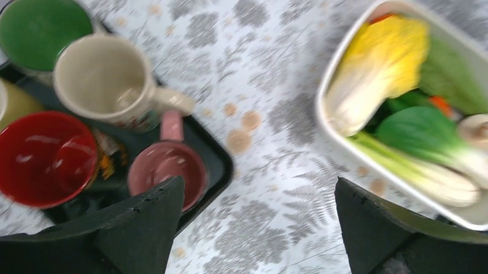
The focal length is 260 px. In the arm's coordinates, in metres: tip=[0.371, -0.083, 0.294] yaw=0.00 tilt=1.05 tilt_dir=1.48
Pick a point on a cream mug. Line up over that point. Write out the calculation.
Cream mug: pixel (18, 104)
Spot straight below the gripper: (232, 191)
Error right in the picture ~ -0.257 m
Error up in the picture ~ 0.097 m
Picture right, in the arm's axes = (cos(yaw), sin(yaw)) = (cos(0.00), sin(0.00)) = (1.000, 0.000)
Picture up, in the arm's axes = (-sin(yaw), cos(yaw)) = (0.000, 1.000)
Move = error right * picture right + error up * picture up = -0.257 * (1.000, 0.000) + 0.097 * (0.000, 1.000) = (-0.257, 0.097) m
New position = tip + move = (0.371, -0.083) + (-0.257, 0.097) = (0.114, 0.014) m
Distance to move = sqrt((-0.257)**2 + 0.097**2) = 0.275 m
Lined up before the move (within 0.02 m)? 0.275 >= 0.02, so no
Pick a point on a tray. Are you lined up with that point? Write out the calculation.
Tray: pixel (87, 205)
Spot straight below the gripper: (232, 191)
Error right in the picture ~ -0.201 m
Error up in the picture ~ -0.021 m
Picture right, in the arm's axes = (cos(yaw), sin(yaw)) = (cos(0.00), sin(0.00)) = (1.000, 0.000)
Picture up, in the arm's axes = (-sin(yaw), cos(yaw)) = (0.000, 1.000)
Move = error right * picture right + error up * picture up = -0.201 * (1.000, 0.000) + (-0.021) * (0.000, 1.000) = (-0.201, -0.021) m
New position = tip + move = (0.371, -0.083) + (-0.201, -0.021) = (0.170, -0.104) m
Distance to move = sqrt((-0.201)**2 + (-0.021)**2) = 0.202 m
Lined up (within 0.02 m)? 0.202 >= 0.02, so no
